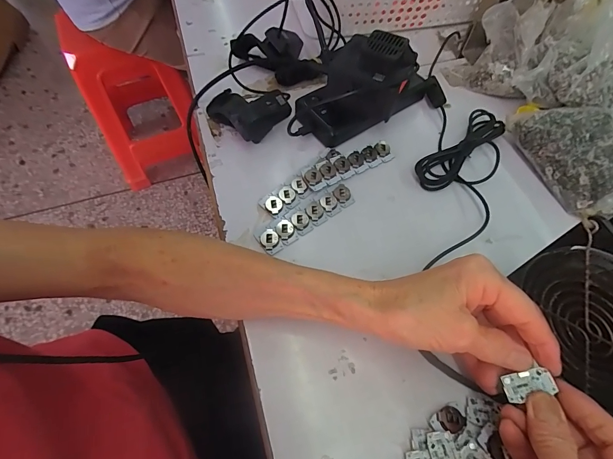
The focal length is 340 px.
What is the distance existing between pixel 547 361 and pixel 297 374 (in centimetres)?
17.2

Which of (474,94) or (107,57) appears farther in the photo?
(107,57)

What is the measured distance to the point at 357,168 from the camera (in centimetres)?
36.8

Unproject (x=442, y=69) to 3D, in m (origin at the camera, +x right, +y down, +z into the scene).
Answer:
(0.185, -0.218, 0.468)

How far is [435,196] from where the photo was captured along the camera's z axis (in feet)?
1.168

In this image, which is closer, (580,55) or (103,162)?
(580,55)

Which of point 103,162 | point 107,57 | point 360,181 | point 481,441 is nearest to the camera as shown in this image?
point 481,441

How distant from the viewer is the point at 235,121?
356 millimetres

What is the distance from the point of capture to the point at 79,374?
1.153ft

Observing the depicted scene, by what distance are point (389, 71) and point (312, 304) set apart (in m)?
0.252

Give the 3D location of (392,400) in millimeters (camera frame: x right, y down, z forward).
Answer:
(65, 131, 259)

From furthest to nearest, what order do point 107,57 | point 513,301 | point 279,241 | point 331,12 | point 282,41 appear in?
point 107,57 > point 331,12 > point 282,41 > point 279,241 > point 513,301

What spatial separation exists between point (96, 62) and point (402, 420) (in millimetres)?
1203

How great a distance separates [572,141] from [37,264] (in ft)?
1.548

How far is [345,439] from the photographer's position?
24.6 centimetres

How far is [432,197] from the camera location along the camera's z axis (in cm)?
35.6

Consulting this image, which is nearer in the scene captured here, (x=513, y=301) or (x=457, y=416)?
(x=513, y=301)

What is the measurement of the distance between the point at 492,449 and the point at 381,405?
7.8 centimetres

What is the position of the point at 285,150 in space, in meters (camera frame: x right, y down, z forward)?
(-0.024, -0.089, 0.388)

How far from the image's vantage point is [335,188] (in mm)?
355

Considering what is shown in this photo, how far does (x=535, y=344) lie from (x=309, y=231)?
0.198 metres

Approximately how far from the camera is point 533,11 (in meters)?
0.376

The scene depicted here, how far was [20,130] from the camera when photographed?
158.5 centimetres
